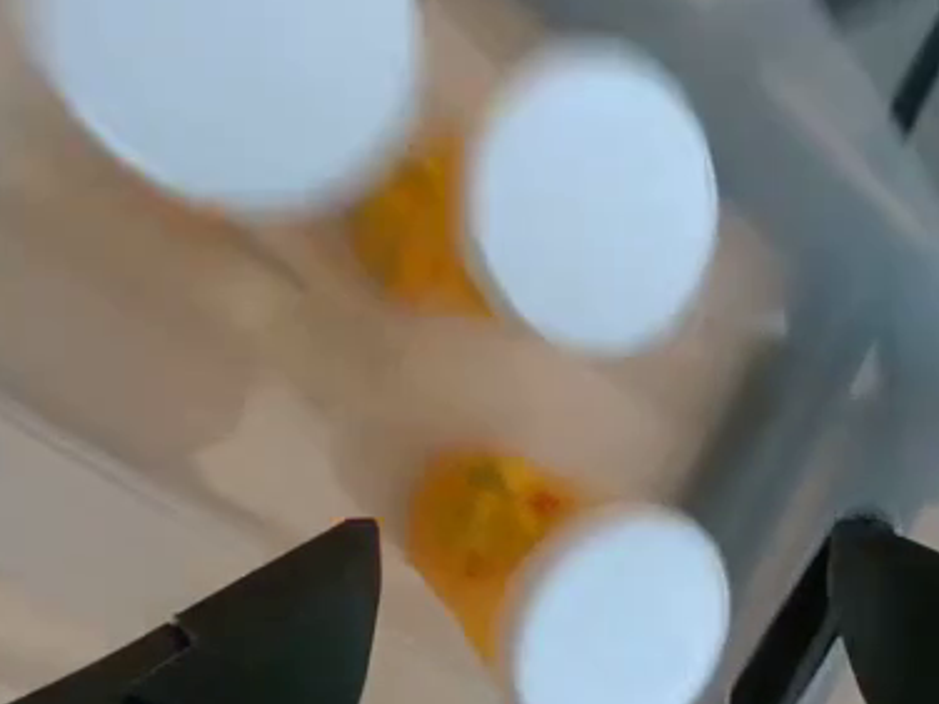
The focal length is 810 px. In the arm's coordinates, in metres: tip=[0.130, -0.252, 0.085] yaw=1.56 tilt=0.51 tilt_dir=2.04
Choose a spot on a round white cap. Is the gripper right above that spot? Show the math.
Round white cap: pixel (620, 597)
Going straight down, the gripper lands at: (408, 439)
Gap right in the picture ≈ 0.015 m
Gap up in the picture ≈ -0.017 m
Picture right, in the arm's axes = (cos(yaw), sin(yaw)) = (cos(1.56), sin(1.56)) = (0.011, 1.000)
Picture up, in the arm's axes = (-sin(yaw), cos(yaw)) = (-1.000, 0.011)
Move = gap right × picture right + gap up × picture up = 0.015 × (0.011, 1.000) + (-0.017) × (-1.000, 0.011) = (0.017, 0.015) m
New position = tip + move = (0.130, -0.252) + (0.017, 0.015) = (0.147, -0.237) m
Distance to move = √(0.017² + 0.015²) = 0.023 m
Lined up (within 0.02 m)? 0.023 ≥ 0.02, so no
